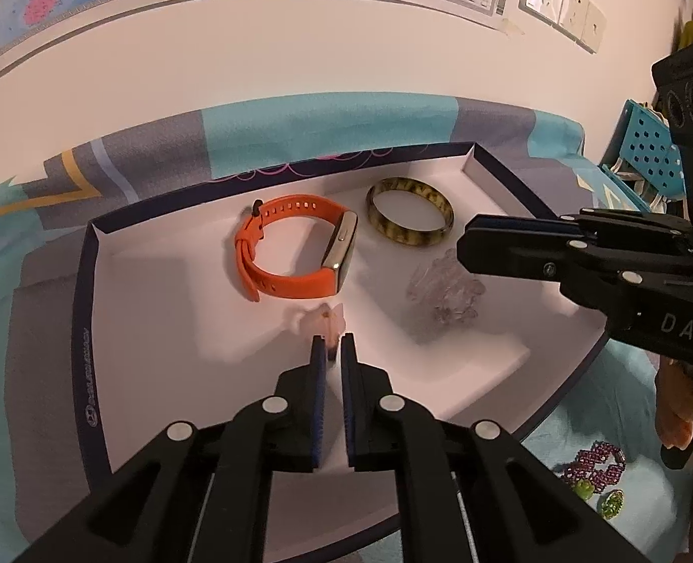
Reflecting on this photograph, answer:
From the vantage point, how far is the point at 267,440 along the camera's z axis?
2.71 inches

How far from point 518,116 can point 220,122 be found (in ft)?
1.20

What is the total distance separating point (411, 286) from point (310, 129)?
0.516ft

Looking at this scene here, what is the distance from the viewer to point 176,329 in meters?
0.13

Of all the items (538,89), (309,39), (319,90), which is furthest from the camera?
(538,89)

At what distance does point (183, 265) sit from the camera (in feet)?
0.51

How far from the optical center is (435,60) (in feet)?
0.79

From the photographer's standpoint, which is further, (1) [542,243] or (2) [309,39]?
(2) [309,39]

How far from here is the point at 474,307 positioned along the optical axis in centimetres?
16.7

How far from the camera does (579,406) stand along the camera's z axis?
0.445 ft

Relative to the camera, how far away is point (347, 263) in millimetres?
159

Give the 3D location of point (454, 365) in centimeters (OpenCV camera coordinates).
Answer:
(5.5, 4.2, 14.5)

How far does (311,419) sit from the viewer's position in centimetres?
7.7

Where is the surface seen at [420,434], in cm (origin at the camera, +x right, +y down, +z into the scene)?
(1.8, 3.7, 6.7)

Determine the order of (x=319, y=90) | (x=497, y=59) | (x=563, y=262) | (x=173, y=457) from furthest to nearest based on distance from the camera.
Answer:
1. (x=497, y=59)
2. (x=319, y=90)
3. (x=563, y=262)
4. (x=173, y=457)

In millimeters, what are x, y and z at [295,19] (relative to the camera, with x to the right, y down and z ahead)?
(-36, -199, 170)

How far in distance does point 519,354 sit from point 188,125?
271 millimetres

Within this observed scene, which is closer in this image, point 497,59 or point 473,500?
point 473,500

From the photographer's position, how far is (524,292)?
180mm

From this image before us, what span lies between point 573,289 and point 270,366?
0.413 feet

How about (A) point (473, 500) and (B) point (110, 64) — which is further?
(B) point (110, 64)

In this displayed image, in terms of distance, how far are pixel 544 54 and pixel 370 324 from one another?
0.44m

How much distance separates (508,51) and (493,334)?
338mm
